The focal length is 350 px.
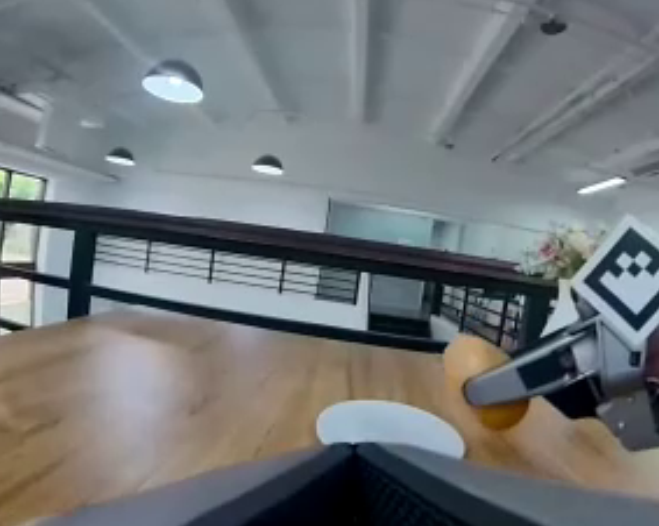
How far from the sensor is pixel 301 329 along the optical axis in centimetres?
88.7

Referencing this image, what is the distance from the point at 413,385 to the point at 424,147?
6.335 m

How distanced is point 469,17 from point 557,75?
1.451 metres

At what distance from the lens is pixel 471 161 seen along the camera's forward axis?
617.5 cm

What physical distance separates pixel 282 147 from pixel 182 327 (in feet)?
20.071

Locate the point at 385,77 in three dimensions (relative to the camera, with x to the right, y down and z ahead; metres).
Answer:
(0.795, -2.676, 4.680)

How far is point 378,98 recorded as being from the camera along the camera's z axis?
5288 millimetres

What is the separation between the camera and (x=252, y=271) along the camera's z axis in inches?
260.71

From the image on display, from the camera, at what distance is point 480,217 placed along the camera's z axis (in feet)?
20.188

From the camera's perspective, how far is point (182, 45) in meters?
4.131

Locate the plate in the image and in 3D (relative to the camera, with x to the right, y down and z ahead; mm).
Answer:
(390, 427), at (69, 189, 378)

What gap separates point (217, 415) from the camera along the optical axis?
0.366m

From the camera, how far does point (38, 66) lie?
4.235 metres

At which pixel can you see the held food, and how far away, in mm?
(476, 364), 277 mm

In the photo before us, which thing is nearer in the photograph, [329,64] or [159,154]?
[329,64]

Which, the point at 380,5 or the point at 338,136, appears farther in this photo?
the point at 338,136

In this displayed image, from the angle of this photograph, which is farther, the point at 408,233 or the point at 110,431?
the point at 408,233

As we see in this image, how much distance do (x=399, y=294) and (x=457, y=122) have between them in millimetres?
3331

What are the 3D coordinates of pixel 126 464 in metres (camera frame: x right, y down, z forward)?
(-0.170, 0.168, 0.249)
